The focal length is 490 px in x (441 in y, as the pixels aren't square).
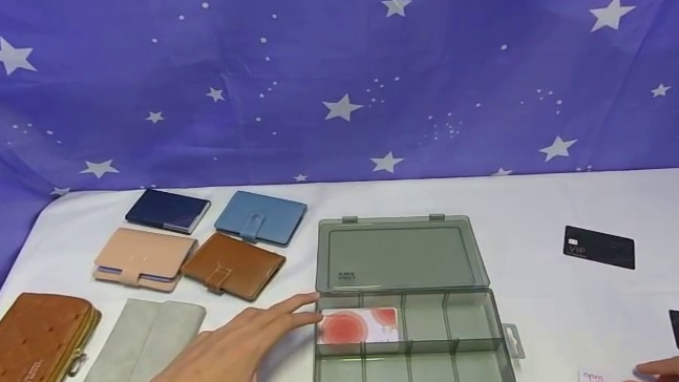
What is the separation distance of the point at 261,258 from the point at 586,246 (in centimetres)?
41.2

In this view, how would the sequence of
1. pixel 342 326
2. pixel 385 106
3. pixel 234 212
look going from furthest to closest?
pixel 234 212, pixel 385 106, pixel 342 326

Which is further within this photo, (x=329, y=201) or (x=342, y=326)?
(x=329, y=201)

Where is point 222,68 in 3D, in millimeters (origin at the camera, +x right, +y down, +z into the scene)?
(-132, -153, 566)

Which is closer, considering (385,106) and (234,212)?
(385,106)

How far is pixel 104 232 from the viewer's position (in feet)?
2.126

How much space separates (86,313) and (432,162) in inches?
18.95

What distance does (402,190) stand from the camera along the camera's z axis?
2.301ft

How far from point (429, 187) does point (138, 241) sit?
0.398 m

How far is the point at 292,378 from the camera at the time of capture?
0.515 m

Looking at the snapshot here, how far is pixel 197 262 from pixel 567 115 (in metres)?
0.516

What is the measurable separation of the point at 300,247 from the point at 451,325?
209 mm

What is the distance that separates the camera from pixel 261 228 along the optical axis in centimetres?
63.9

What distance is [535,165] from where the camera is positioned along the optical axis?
0.707 meters

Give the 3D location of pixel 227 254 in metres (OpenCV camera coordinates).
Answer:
(-0.138, 0.087, 0.609)

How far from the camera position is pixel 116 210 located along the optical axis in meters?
0.674

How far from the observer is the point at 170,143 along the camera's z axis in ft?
2.145

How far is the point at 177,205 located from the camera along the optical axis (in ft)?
2.221

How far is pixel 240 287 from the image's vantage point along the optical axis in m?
0.576

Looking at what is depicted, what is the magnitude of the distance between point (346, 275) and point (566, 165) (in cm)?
37.7

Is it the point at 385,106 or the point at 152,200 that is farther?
the point at 152,200

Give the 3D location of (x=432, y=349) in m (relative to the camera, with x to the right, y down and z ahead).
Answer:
(0.099, 0.190, 0.519)

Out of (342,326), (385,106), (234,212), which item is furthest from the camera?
(234,212)
